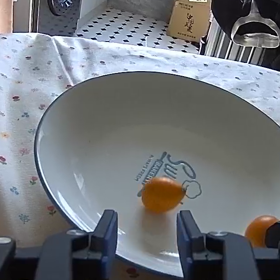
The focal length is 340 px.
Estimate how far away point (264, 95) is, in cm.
41.3
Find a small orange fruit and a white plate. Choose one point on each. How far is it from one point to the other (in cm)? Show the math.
Small orange fruit: pixel (161, 195), depth ≈ 21.8 cm
White plate: pixel (243, 125), depth ≈ 29.5 cm
Difference across the image ≈ 9.0 cm
Depth difference = 29.5 − 21.8 = 7.7 cm
Distance = √(difference across the image² + depth difference²) = √(9.0² + 7.7²) = 11.8 cm
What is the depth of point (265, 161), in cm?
27.4
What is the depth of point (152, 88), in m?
0.30
